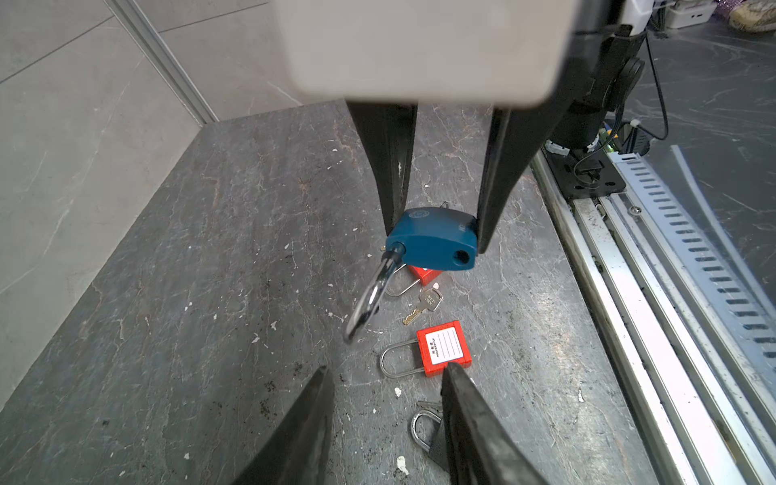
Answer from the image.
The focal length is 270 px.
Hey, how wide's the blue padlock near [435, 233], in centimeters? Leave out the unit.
4
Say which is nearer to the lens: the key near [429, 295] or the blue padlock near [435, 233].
blue padlock
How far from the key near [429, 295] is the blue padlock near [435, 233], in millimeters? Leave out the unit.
217
